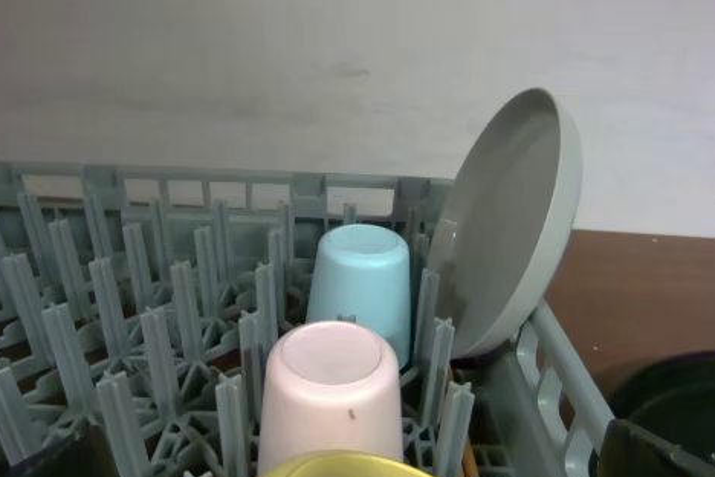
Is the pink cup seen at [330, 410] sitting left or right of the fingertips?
left
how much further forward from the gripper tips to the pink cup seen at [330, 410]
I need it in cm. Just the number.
8.1
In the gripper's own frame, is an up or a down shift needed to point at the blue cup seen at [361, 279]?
down
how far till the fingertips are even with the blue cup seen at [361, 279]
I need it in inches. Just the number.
7.6
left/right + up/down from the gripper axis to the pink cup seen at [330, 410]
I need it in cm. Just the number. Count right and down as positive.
-1.1, 6.2
